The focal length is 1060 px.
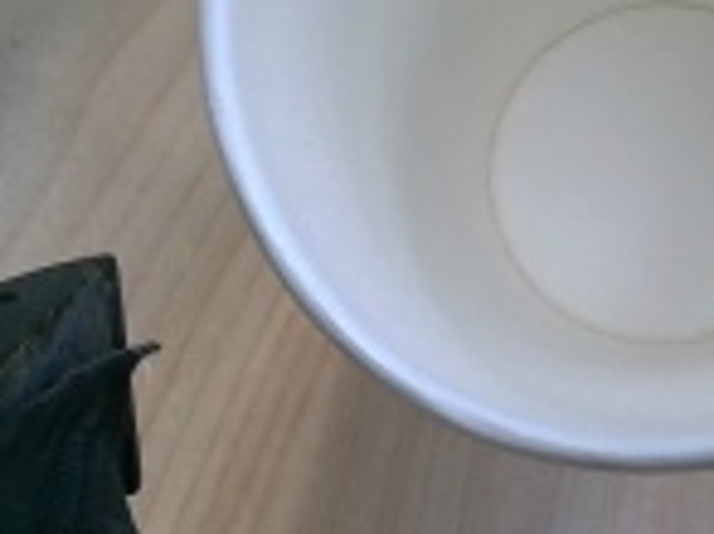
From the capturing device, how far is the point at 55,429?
8.2 centimetres

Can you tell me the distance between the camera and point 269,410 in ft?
0.700

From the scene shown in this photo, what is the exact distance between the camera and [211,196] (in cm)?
23.2

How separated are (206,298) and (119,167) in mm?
34

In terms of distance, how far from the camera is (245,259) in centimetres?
22.7

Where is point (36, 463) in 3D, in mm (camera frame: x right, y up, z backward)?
(-23, -14, -80)

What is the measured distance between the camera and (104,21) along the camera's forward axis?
0.244 m

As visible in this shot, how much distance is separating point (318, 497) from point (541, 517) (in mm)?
50

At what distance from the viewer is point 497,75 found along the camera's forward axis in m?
0.131

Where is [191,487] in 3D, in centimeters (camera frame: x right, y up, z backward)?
(-3.0, -4.1, -20.0)

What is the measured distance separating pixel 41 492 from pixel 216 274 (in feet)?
0.471

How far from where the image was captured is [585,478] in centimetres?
23.0

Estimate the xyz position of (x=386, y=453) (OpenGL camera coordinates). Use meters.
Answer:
(0.007, -0.038, -0.217)

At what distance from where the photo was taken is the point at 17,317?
3.38 inches

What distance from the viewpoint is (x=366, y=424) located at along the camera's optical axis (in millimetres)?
219
